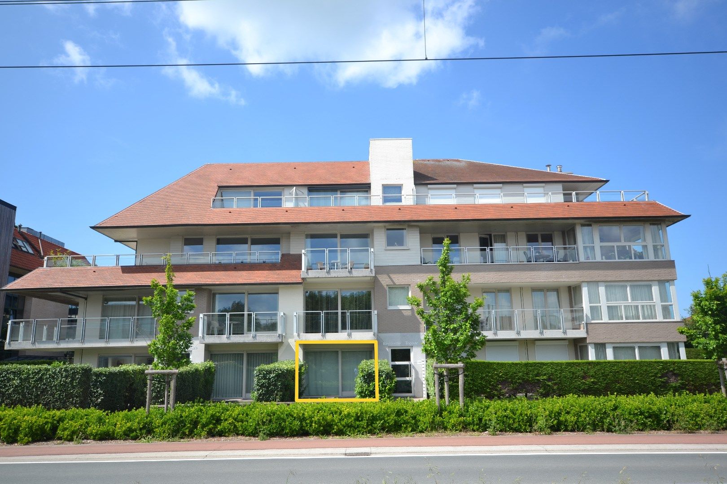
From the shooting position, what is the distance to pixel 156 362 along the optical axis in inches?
620

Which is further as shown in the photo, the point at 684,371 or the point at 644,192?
the point at 644,192

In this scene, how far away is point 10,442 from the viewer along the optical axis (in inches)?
530

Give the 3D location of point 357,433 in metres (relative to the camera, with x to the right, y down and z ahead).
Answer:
(-0.15, 4.89, 13.73)

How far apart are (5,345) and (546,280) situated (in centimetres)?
2444

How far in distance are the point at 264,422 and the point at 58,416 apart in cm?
533

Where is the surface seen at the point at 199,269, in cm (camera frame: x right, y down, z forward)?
(-771, 130, 2536)

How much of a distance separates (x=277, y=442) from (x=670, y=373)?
49.4 feet

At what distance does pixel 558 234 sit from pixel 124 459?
2223 cm

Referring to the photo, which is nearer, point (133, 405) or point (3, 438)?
point (3, 438)

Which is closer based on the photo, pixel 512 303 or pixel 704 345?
pixel 704 345

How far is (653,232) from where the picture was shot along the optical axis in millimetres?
25828

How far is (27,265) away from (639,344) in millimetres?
35372

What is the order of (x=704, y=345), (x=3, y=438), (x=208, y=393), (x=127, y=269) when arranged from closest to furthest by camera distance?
(x=3, y=438) → (x=704, y=345) → (x=208, y=393) → (x=127, y=269)

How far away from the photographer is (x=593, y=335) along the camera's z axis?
78.8 feet

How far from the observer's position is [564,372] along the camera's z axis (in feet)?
62.7

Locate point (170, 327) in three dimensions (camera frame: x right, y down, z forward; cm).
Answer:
(-562, 250, 1566)

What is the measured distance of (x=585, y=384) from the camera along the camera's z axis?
63.4 feet

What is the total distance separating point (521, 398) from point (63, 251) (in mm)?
35785

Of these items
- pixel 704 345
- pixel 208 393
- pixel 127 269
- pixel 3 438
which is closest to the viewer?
pixel 3 438

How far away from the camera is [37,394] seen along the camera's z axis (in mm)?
16203

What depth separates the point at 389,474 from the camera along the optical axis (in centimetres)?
953

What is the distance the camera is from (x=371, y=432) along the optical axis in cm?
1380
